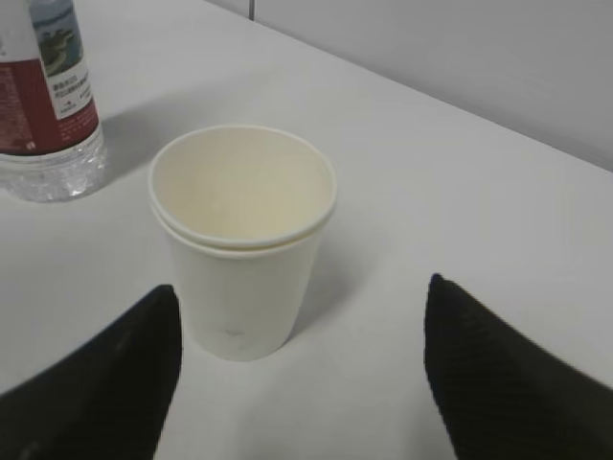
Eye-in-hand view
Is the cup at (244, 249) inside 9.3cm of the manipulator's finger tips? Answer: Yep
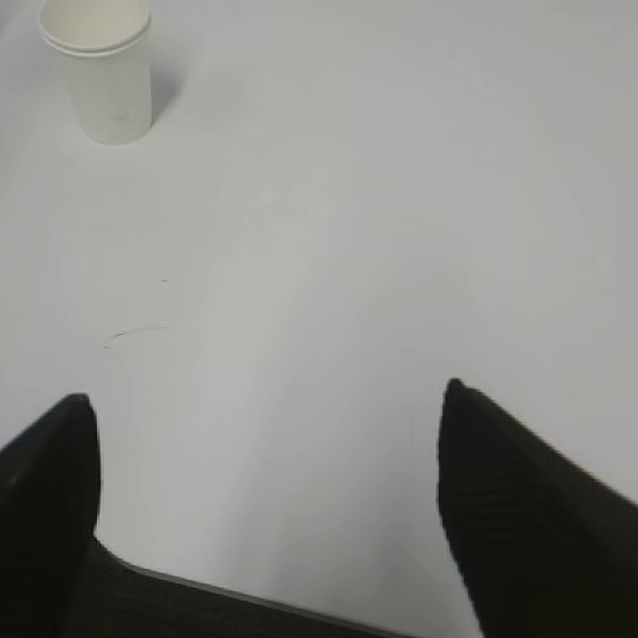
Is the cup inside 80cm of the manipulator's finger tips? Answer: Yep
